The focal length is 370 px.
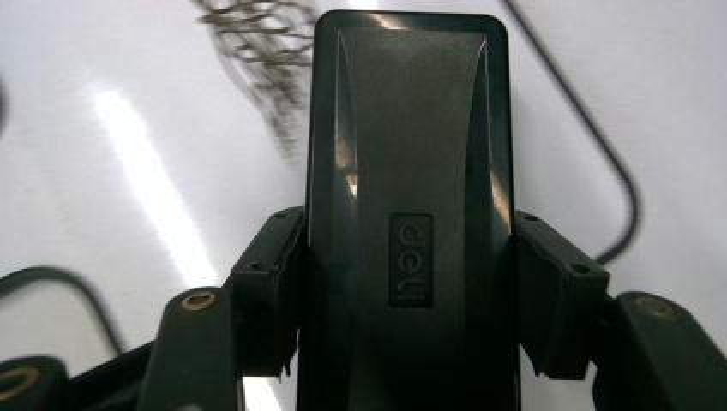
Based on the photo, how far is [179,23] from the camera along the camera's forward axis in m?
0.122

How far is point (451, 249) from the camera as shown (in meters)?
0.077

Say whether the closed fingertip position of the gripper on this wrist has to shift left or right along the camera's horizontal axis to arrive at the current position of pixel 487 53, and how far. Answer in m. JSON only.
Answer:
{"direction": "right", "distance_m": 0.019}

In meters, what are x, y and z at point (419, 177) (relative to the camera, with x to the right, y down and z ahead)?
(0.012, -0.006, 0.079)

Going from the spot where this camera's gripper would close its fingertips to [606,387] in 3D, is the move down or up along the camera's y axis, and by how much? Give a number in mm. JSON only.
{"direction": "down", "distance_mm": 23}

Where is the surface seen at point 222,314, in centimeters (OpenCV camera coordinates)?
(-2.1, 1.6, 5.6)

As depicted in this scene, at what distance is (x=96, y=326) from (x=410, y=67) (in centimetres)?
11.4

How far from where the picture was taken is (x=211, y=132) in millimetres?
117

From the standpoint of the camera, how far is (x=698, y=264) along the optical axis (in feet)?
0.385

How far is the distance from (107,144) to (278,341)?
93 millimetres

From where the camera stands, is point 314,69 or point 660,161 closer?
point 314,69

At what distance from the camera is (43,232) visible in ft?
0.365

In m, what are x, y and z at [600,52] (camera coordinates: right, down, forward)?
(0.082, -0.053, 0.128)

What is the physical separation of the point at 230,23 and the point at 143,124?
0.142ft

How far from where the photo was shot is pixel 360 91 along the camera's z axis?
0.082m

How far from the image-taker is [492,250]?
3.02 inches

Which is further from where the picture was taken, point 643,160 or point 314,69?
point 643,160

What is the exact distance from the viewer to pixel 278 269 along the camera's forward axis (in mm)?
64

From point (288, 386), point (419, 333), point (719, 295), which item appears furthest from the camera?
point (719, 295)

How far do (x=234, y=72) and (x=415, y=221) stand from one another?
82 mm

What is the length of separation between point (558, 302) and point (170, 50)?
0.130 m

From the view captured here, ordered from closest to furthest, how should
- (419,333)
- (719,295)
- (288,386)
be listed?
(419,333)
(288,386)
(719,295)

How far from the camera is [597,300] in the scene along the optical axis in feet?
0.202

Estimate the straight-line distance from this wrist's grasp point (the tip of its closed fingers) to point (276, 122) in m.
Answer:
0.049

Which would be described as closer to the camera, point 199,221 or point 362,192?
point 362,192

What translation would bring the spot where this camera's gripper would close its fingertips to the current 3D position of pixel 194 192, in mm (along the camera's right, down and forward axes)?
(-60, -10, 2)

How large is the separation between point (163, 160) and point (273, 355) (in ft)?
0.260
